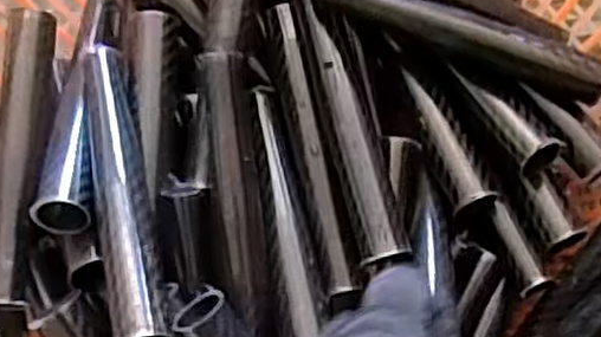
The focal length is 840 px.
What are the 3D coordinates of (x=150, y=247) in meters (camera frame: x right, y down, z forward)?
(-0.062, 0.033, 0.354)

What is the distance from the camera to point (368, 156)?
1.279 ft

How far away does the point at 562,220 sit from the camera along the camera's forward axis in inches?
15.92

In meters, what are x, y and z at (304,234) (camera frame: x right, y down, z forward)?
(0.002, 0.032, 0.397)

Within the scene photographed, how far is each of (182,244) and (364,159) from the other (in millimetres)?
93

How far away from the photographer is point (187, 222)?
15.18 inches

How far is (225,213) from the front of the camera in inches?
15.13

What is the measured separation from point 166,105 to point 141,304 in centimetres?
10.8

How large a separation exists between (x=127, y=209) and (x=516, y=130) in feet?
0.60

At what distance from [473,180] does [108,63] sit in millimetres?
182

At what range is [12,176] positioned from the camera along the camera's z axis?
41.3 centimetres

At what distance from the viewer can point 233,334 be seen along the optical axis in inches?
13.78

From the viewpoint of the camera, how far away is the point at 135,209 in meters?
0.36

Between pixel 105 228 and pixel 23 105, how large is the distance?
3.97 inches

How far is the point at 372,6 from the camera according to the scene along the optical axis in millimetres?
399

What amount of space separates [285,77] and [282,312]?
0.387ft

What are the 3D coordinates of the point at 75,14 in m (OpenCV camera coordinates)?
(-0.121, -0.083, 0.465)

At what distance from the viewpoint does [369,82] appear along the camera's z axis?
16.97 inches
